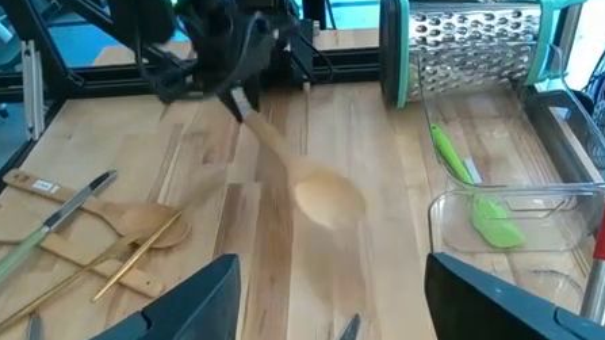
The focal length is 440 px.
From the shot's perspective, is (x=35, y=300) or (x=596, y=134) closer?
(x=35, y=300)

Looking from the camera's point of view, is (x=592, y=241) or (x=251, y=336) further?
(x=592, y=241)

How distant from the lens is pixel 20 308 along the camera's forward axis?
44.7cm

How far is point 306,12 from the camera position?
95.6 cm

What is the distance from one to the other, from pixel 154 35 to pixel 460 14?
0.376 meters

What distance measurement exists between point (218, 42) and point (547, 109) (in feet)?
1.437

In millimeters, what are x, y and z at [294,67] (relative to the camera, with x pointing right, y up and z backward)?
(-13, 162, -705)

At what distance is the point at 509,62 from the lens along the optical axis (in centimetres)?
59.2

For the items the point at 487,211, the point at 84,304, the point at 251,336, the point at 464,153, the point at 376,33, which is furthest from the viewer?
the point at 376,33

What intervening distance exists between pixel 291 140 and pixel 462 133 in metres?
0.233

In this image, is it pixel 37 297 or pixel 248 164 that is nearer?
pixel 37 297

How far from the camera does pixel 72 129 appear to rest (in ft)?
2.244

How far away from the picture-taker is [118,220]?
1.714 feet

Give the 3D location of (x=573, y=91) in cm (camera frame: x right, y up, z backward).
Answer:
(35.5, 10.3, -58.3)

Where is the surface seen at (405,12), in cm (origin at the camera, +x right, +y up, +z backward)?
(12.6, 19.2, -54.9)

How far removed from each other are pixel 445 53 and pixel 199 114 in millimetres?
368

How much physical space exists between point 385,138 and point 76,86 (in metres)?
0.521

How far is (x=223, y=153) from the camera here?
23.95 inches

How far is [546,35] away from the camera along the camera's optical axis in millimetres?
576

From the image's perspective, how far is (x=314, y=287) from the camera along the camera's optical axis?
0.441 metres

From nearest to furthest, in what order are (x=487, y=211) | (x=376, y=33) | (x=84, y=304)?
(x=84, y=304), (x=487, y=211), (x=376, y=33)

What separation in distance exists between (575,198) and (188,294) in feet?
1.304

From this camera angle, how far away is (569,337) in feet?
0.206
